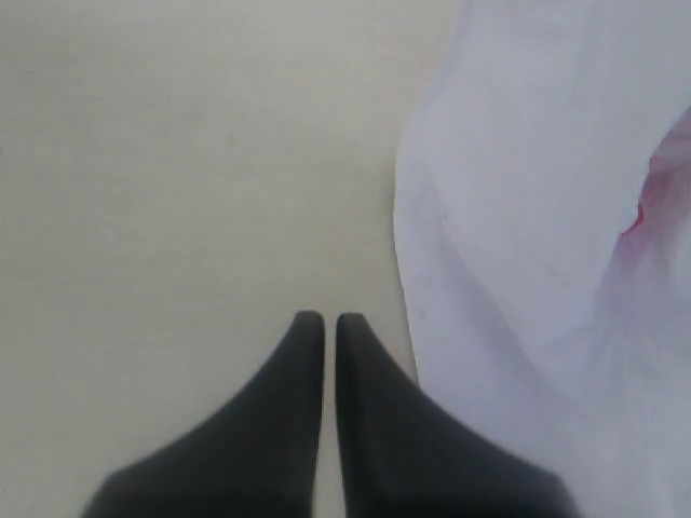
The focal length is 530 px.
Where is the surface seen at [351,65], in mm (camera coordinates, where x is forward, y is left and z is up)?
(336, -5, 107)

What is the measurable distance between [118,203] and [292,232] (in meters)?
0.085

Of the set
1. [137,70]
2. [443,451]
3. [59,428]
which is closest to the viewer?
[443,451]

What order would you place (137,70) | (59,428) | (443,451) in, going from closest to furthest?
(443,451) → (59,428) → (137,70)

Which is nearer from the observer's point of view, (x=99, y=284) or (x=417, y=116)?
(x=99, y=284)

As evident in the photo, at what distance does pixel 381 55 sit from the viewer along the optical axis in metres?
0.348

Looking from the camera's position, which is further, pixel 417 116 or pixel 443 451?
pixel 417 116

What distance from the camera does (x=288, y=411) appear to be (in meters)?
0.073

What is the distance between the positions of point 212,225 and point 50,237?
0.070m

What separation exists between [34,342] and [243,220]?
0.105m

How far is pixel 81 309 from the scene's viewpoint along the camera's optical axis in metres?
0.231

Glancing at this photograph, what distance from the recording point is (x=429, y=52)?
1.200ft

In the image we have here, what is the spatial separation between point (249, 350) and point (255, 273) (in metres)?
0.038

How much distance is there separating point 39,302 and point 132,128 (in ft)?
0.309

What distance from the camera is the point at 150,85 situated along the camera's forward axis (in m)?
0.279

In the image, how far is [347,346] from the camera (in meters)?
0.098

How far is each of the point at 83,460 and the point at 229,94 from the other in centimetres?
19.1

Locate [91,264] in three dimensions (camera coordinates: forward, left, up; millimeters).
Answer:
(238, 112, -13)

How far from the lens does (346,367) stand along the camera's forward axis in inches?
3.44

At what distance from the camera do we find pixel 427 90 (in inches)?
13.84

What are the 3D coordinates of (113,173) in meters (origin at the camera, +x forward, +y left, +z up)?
(0.257, 0.110, 0.030)

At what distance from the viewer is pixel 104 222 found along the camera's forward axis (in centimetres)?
24.7

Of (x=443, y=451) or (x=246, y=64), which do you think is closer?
(x=443, y=451)
